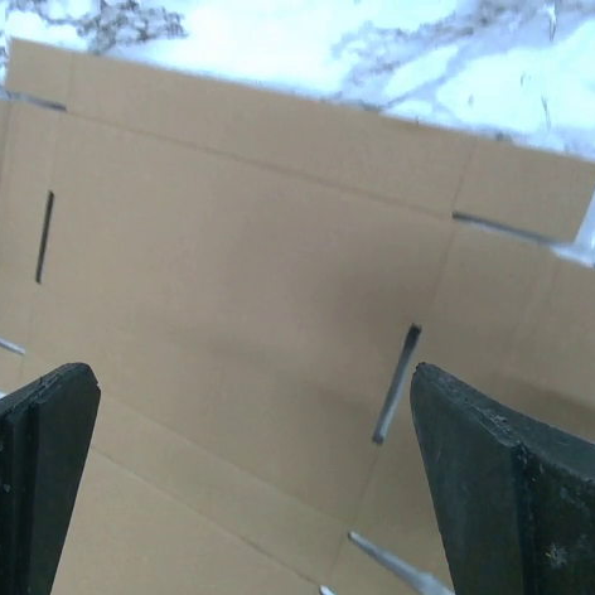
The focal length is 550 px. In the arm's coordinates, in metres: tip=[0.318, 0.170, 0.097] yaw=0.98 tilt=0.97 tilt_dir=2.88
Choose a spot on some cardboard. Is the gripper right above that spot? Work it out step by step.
Cardboard: pixel (213, 242)
Where the gripper would land: (347, 355)
Offset right in the picture ~ -0.062 m
Offset up in the picture ~ 0.050 m
Picture right, in the arm's axes = (cos(yaw), sin(yaw)) = (cos(0.98), sin(0.98)) = (0.557, 0.830)
Picture up, in the arm's axes = (-sin(yaw), cos(yaw)) = (-0.830, 0.557)
Move = offset right * picture right + offset up * picture up = -0.062 * (0.557, 0.830) + 0.050 * (-0.830, 0.557) = (-0.076, -0.024) m
Goal = tip + move = (0.318, 0.170) + (-0.076, -0.024) = (0.242, 0.146) m
Length of the move = sqrt((-0.076)**2 + (-0.024)**2) = 0.080 m
Lined up (within 0.02 m)? 0.080 >= 0.02, so no
